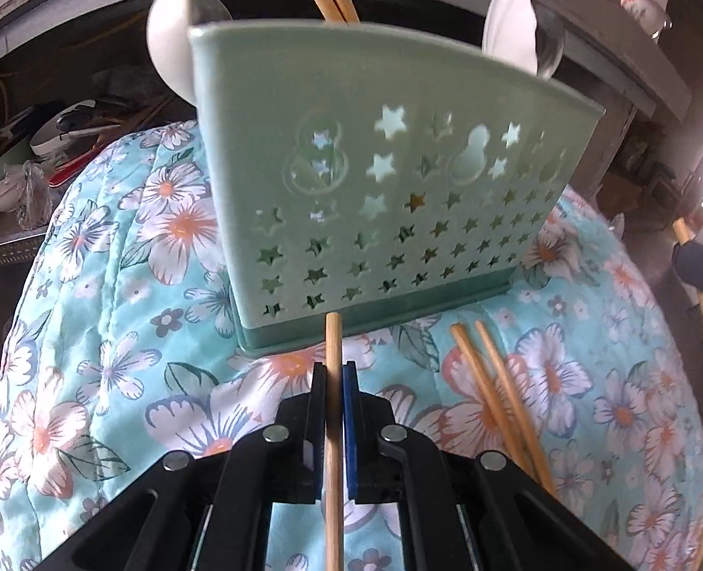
Relative to the camera, the floral cloth at (123, 357) sits at a depth of 13 cm.
The single bamboo chopstick at (332, 483) and the floral cloth at (123, 357) are 12 cm apart.
The green utensil holder at (384, 181) has a depth from the camera of 10 cm.
Pixel (384, 387) sits deeper in the scene than pixel (287, 137), by 7 cm.
